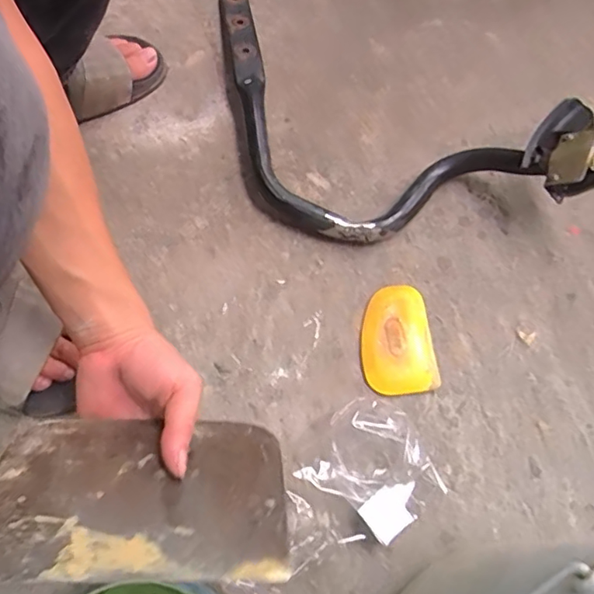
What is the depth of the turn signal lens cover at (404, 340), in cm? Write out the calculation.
Opposite edges: (401, 284), (401, 396)
Real size ≈ 10.6 cm
Apparent size = 396 − 284 = 112 px
Focal length ≈ 540 px
Depth = focal length × real size / apparent size = 540 × 10.6 / 112 = 51.1 cm
